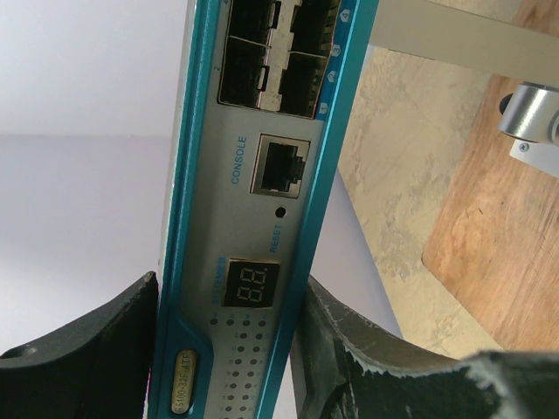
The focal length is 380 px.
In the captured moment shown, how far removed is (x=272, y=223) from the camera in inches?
4.10

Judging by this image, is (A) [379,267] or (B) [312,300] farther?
(A) [379,267]

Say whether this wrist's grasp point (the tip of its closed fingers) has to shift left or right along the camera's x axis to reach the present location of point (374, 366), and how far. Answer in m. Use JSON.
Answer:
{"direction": "right", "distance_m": 0.035}

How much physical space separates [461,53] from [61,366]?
0.255 metres

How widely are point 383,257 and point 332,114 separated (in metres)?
0.532

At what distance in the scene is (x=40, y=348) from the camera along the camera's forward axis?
0.070 m

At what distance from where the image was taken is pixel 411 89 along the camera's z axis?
51.4 centimetres

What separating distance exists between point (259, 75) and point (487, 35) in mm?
203

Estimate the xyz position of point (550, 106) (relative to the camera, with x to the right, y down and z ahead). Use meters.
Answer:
(0.182, -0.070, 0.265)

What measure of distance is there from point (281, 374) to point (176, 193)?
0.072 m

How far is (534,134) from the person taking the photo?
27.4cm

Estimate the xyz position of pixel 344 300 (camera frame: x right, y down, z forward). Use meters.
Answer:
(0.101, 0.143, 0.596)

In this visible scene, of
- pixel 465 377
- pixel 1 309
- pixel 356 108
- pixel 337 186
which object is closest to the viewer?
pixel 465 377

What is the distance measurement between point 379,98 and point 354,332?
0.559 m

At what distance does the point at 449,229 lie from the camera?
0.447 metres

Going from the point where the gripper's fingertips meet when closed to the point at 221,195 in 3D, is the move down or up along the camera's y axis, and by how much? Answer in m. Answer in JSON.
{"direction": "up", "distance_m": 0.029}

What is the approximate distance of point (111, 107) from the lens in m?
0.638

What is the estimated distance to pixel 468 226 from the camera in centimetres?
41.8

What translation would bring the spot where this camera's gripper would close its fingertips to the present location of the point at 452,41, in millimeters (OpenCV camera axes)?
(120, -124, 80)

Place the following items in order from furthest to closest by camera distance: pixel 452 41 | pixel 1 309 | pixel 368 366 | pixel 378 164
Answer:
1. pixel 378 164
2. pixel 1 309
3. pixel 452 41
4. pixel 368 366

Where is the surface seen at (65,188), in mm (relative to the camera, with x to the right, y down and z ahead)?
(-359, -35, 603)

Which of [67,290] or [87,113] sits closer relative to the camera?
[67,290]

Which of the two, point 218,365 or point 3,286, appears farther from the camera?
point 3,286

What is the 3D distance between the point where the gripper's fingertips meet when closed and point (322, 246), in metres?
0.510

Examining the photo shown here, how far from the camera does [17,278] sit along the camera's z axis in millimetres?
502

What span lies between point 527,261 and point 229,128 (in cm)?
35.7

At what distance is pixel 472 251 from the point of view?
16.27 inches
